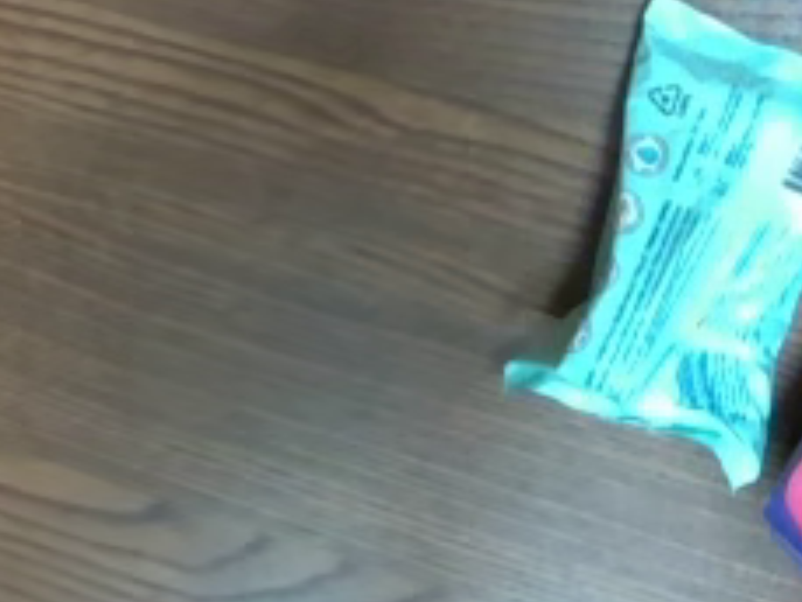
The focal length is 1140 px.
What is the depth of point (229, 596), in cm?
40.2
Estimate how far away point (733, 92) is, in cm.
33.1
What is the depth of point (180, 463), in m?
0.399
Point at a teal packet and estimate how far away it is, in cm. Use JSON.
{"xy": [765, 145], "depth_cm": 32.7}
